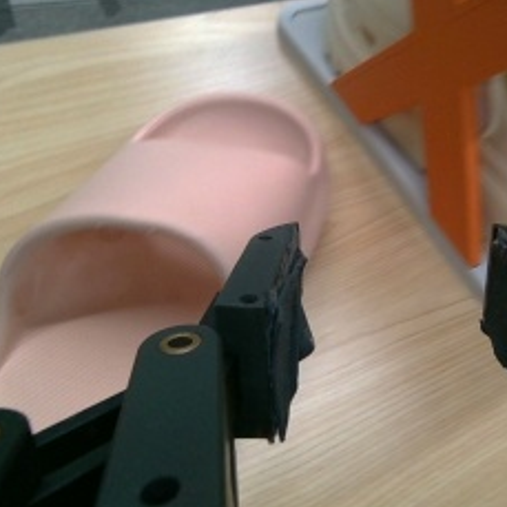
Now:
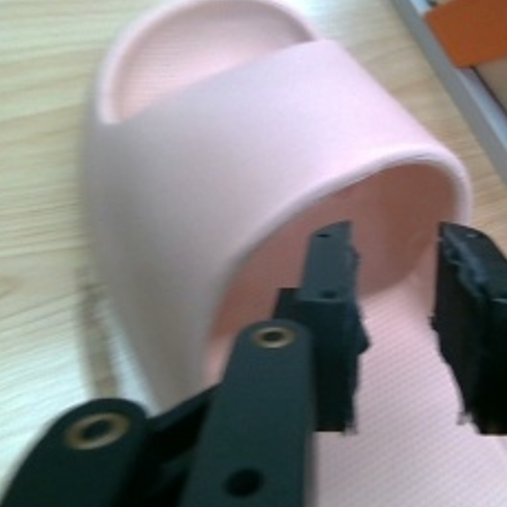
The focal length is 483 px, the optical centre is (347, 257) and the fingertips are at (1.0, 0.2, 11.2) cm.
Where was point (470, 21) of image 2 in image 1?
[364, 88]
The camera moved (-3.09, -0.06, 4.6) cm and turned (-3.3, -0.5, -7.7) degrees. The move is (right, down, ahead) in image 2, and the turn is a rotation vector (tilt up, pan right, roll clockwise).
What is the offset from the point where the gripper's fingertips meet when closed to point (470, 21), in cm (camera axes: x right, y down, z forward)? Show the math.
Same point in image 1: (364, 88)
Lens distortion: small
Without the rotation = (364, 88) rotated by (3.3, 0.5, 7.7) degrees = (394, 60)
Shift in x = 394 − 470 = -76 px
Pixels from centre = 394 − 347 = 47 px
Depth = (focal length × move right − pixels from centre × move ahead) / shift = (483 × (-3.09) − 47 × 4.6) / (-76) = (-1492.47 − 216.2) / (-76) = -1708.67 / (-76) = 22.5 cm
Right of the camera = (x − centre x) × depth / focal length = (470 − 347) × 22.5 / 483 = 5.7 cm
Down from the camera = (y − centre y) × depth / focal length = (21 − 257) × 22.5 / 483 = -11.0 cm
Offset = (right, down, depth) − fingertips = (5.7, -11.0, 22.5) − (1.0, 0.2, 11.2) = (4.7, -11.2, 11.3) cm
Between the fingers? no
